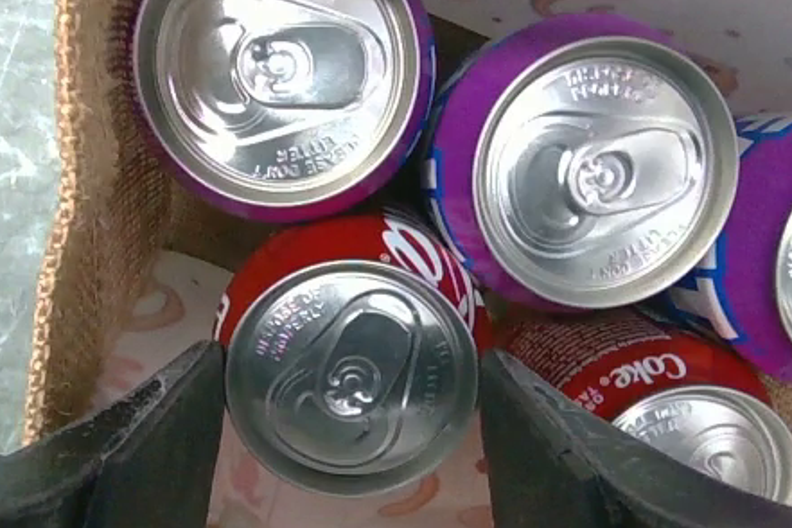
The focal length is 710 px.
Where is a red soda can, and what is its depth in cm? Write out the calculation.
Position in the image: (352, 325)
Edge pixels: (334, 220), (379, 491)
Size in pixels = √((379 - 334)² + (491 - 220)²) = 275 px
True size ≈ 5.5 cm
Depth = focal length · true size / size in pixels = 710 · 5.5 / 275 = 14.2 cm
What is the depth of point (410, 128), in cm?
13.7
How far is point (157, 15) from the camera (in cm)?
12.8
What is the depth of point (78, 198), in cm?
11.6
